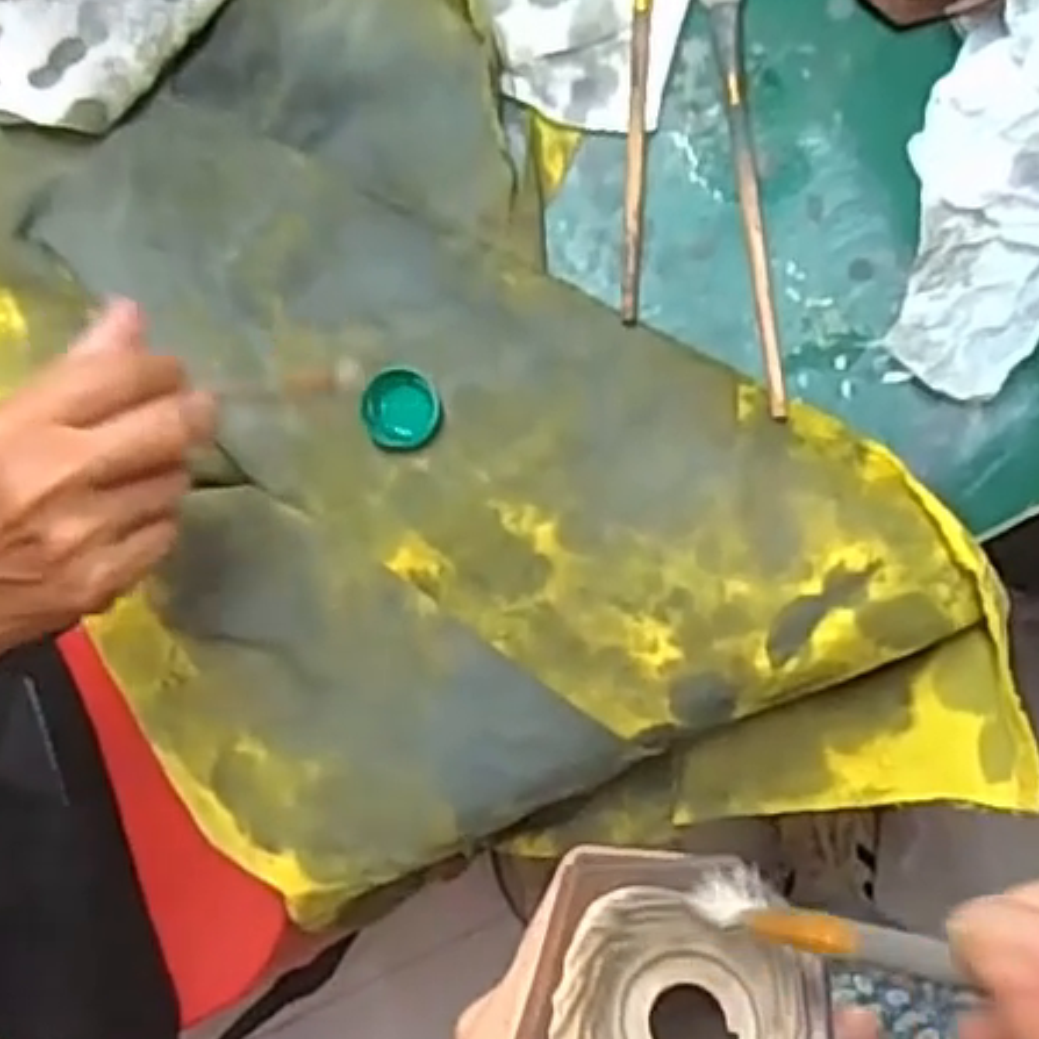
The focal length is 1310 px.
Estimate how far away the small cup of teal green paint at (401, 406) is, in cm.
54.7
